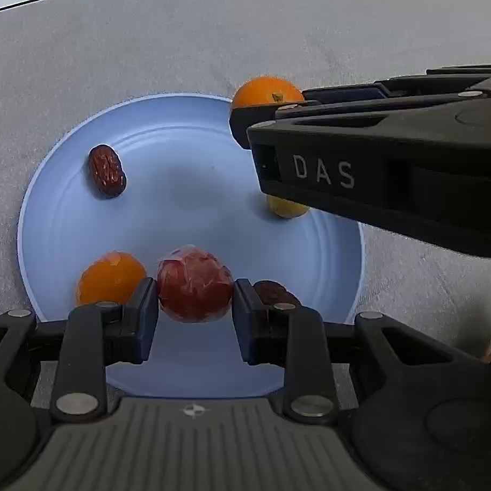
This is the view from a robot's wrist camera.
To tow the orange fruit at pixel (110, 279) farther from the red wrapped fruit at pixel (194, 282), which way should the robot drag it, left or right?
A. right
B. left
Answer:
B
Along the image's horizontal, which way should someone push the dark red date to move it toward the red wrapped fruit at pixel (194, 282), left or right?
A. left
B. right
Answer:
B
